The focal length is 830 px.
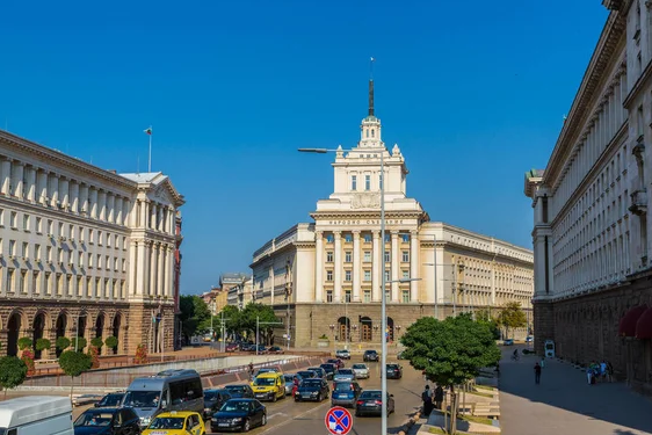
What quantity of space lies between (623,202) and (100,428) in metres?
35.4

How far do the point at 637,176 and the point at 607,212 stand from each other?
16.0 metres

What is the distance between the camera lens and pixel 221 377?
60.7 m

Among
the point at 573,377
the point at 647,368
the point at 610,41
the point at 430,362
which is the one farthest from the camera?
the point at 573,377

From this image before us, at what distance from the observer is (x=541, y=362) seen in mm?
79106

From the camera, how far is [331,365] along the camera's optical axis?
69.5 meters

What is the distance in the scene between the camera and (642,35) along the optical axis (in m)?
40.8

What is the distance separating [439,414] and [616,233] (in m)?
23.0

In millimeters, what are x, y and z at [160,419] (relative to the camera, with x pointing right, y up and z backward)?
(-5769, -7044, -28811)

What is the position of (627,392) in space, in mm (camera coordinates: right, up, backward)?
(16686, -9710, -45802)

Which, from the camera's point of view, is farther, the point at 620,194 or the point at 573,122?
the point at 573,122

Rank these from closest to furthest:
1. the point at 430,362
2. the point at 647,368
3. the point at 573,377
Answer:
the point at 430,362 → the point at 647,368 → the point at 573,377

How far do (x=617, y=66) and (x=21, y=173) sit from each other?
54107mm

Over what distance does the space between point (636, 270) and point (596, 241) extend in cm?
2123

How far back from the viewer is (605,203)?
58344mm

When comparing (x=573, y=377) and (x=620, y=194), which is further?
(x=573, y=377)

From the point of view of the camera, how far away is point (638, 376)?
147 ft

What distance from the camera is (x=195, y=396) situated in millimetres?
37276

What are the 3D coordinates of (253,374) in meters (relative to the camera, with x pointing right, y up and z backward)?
(-5.84, -12.61, -66.51)

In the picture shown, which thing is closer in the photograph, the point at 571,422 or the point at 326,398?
the point at 571,422

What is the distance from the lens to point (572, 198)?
7691cm

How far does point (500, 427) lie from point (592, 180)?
35.0 m

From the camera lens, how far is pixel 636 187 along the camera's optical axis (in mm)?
42309
